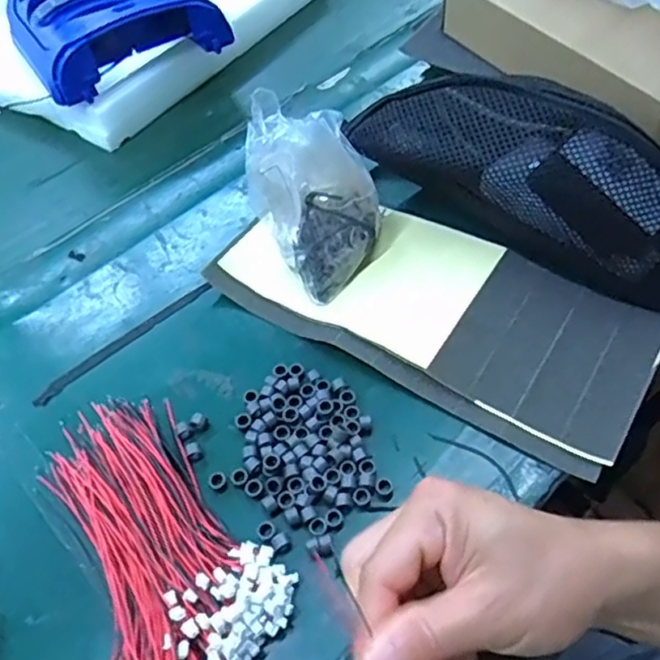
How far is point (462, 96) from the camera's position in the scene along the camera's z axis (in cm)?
42.4

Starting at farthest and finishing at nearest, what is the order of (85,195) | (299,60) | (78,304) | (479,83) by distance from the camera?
1. (299,60)
2. (85,195)
3. (78,304)
4. (479,83)

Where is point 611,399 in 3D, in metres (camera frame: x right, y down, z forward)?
(0.172, 0.042, 0.397)

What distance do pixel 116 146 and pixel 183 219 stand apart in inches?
4.92

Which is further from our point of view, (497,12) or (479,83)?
(497,12)

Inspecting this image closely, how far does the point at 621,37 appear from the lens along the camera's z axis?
0.477 meters

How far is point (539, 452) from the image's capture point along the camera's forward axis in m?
0.387

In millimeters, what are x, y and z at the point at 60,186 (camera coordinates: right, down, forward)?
(-243, -130, 580)

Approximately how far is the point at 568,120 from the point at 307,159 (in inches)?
6.67

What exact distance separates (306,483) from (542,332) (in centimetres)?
18.6

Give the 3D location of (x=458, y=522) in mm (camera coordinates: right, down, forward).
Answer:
(51, 76, 261)

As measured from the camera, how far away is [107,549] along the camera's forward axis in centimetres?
36.6

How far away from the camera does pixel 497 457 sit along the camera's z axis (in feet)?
1.281

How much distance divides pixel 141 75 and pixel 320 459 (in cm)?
40.4

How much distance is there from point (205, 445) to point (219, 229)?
7.37 inches

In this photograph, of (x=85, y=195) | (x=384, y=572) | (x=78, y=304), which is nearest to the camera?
(x=384, y=572)

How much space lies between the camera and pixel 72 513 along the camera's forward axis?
39.0 cm

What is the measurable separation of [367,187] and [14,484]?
11.64 inches

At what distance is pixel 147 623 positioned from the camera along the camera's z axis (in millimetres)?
336

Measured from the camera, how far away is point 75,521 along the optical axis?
0.388 meters

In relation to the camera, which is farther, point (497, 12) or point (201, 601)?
point (497, 12)

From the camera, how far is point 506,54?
1.706ft

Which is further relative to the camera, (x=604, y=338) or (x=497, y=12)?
(x=497, y=12)
